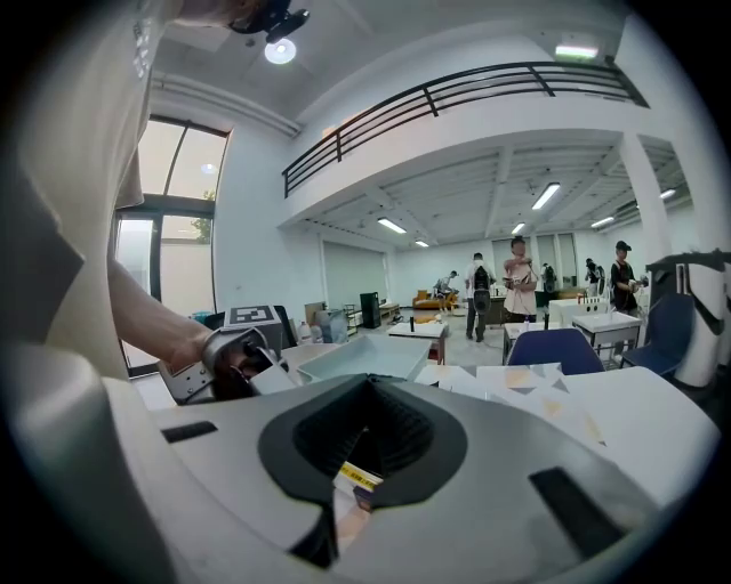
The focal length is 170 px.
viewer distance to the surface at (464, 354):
2.45 meters
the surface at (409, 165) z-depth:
1.71 meters
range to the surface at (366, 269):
5.46 meters
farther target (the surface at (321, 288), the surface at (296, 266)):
The surface at (321, 288)
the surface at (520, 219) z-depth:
3.51 meters
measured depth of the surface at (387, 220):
3.18 meters
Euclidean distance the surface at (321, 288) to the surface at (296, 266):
0.82 meters
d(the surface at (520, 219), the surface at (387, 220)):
3.73 meters
